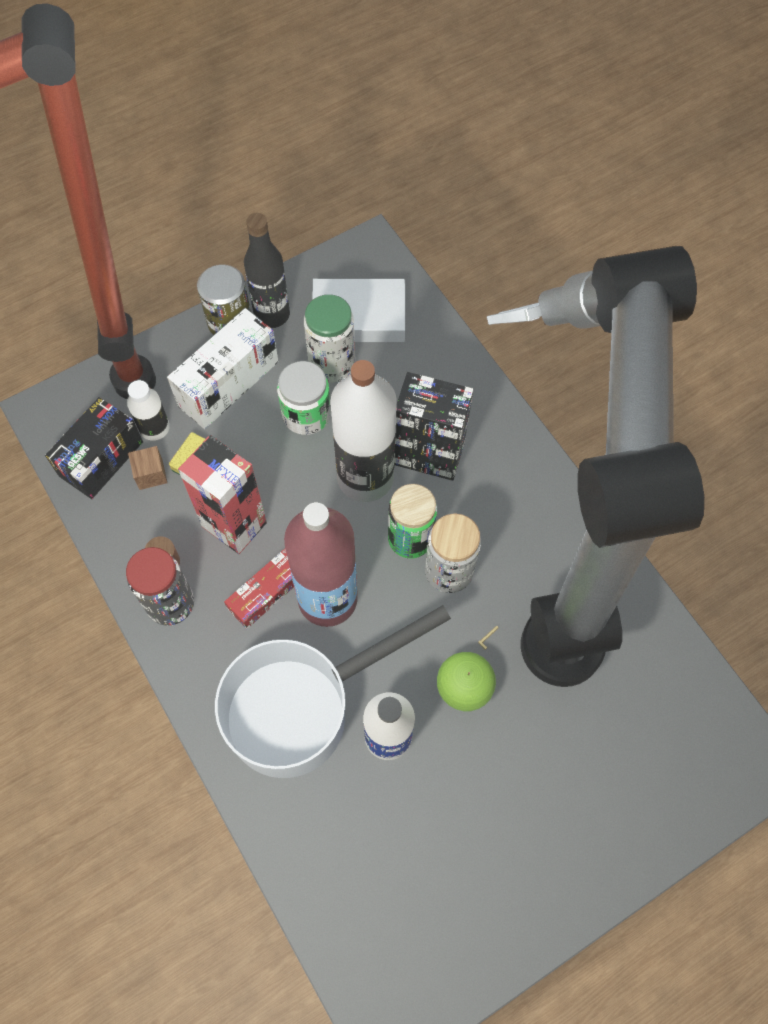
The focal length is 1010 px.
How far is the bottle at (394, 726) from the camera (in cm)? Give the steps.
Real size ≈ 6.2 cm
Edge pixels: (364, 726), (413, 726)
Size in pixels = 413 - 364 = 49 px
Distance from the camera = focal length * real size / size in pixels = 1010 * 6.2 / 49 = 127.8 cm
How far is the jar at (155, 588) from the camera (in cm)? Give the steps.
Real size ≈ 6.8 cm
Edge pixels: (138, 600), (181, 571)
Size in pixels = sqrt((181 - 138)^2 + (600 - 571)^2) = 52 px
Distance from the camera = focal length * real size / size in pixels = 1010 * 6.8 / 52 = 132.1 cm
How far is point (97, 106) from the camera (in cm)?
274.3
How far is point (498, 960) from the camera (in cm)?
128.9
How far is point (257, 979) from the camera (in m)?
1.894
